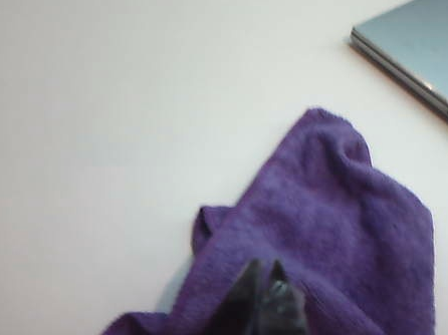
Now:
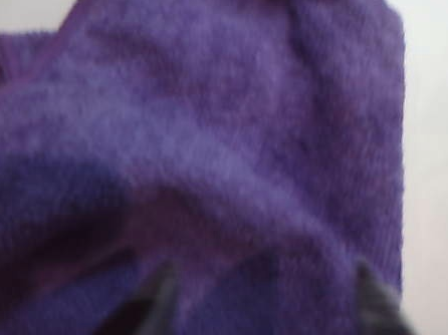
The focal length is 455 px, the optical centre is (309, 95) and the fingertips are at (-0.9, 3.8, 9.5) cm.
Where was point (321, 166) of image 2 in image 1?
[381, 302]
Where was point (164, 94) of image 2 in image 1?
[286, 247]
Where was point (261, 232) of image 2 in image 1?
[348, 328]
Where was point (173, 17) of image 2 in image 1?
[294, 202]
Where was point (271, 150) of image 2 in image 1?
[349, 290]
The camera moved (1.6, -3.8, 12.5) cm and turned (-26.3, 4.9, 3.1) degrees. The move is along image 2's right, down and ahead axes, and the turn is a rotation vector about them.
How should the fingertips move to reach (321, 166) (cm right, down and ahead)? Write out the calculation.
Same point in image 1: (381, 302)
Lens distortion: small
Without the rotation = (381, 302) rotated by (26.3, -4.9, -3.1) degrees = (341, 77)
Disparity in y = 77 - 166 = -89 px
Pixels from centre = 77 - 95 = -18 px
Depth = (focal length · move down - pixels from centre · move ahead) / disparity = (455 · (-3.8) - (-18) · 12.5) / (-89) = (-1729 - (-225)) / (-89) = -1504 / (-89) = 16.9 cm
Right of the camera = (x - centre x) · depth / focal length = (321 - 309) · 16.9 / 455 = 0.4 cm
Down from the camera = (y - centre y) · depth / focal length = (166 - 95) · 16.9 / 455 = 2.6 cm
Offset = (right, down, depth) - fingertips = (0.4, 2.6, 16.9) - (-0.9, 3.8, 9.5) = (1.3, -1.2, 7.4) cm
Would closing now pinch that exact spot? no
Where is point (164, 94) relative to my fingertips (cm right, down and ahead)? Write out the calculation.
Same point in image 1: (286, 247)
Lens distortion: small
Without the rotation = (286, 247) rotated by (26.3, -4.9, -3.1) degrees = (250, 35)
Disparity in x = 250 - 164 = 86 px
Pixels from centre = 250 - 309 = -59 px
Depth = (focal length · move right - pixels from centre · move ahead) / disparity = (455 · 1.6 - (-59) · 12.5) / 86 = (728 - (-737.5)) / 86 = 1465.5 / 86 = 17.0 cm
Right of the camera = (x - centre x) · depth / focal length = (164 - 309) · 17.0 / 455 = -5.4 cm
Down from the camera = (y - centre y) · depth / focal length = (94 - 95) · 17.0 / 455 = 0.0 cm
Offset = (right, down, depth) - fingertips = (-5.4, 0.0, 17.0) - (-0.9, 3.8, 9.5) = (-4.5, -3.8, 7.5) cm
Would closing now pinch that exact spot? no
